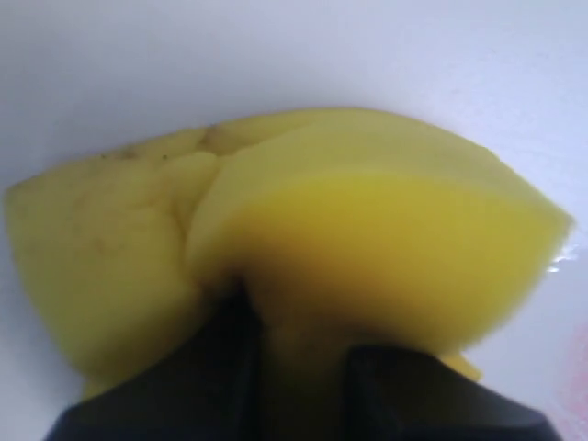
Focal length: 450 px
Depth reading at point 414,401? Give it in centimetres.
6.5 cm.
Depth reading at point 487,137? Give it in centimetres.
12.1 cm.
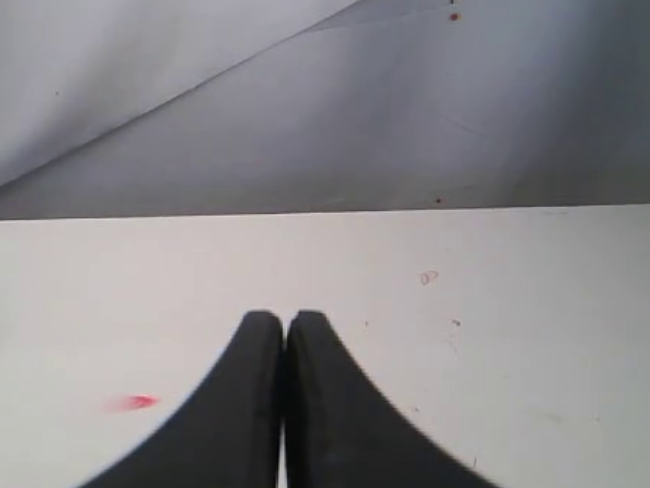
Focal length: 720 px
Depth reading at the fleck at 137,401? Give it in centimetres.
46.0 cm.
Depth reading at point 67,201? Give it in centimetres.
85.3 cm.
